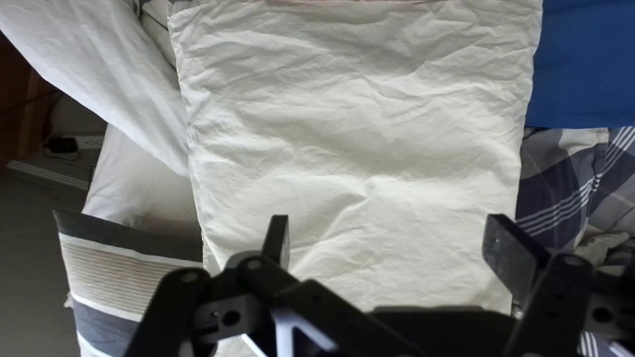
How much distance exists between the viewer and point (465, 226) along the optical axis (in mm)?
495

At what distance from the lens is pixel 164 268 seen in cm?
54.5

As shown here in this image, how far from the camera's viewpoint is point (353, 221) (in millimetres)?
468

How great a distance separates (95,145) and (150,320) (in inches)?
49.89

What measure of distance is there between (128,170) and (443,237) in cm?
50.7

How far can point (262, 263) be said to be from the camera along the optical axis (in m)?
0.11

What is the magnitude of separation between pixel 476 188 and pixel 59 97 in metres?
1.23

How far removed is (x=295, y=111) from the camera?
15.92 inches

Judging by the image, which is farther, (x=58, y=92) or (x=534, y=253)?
(x=58, y=92)

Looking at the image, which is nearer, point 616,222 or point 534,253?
point 534,253

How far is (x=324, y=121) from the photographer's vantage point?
410 millimetres

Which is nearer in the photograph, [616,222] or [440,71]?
[440,71]

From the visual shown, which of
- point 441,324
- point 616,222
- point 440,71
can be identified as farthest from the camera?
point 616,222

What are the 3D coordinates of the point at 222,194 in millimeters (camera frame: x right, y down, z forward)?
(-117, 17, 441)

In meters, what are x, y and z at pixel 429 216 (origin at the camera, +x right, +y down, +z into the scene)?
(0.148, 0.049, 0.487)

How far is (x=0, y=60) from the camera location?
0.91 meters

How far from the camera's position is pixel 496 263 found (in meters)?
0.15

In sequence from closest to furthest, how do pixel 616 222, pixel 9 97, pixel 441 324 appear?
pixel 441 324 → pixel 616 222 → pixel 9 97

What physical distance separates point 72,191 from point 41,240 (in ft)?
0.58

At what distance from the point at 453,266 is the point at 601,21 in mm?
345

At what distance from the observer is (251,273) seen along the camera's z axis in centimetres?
10.9

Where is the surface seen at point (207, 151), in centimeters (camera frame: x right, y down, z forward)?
(-13.2, -3.4, 42.9)

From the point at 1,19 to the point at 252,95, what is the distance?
31.3 cm
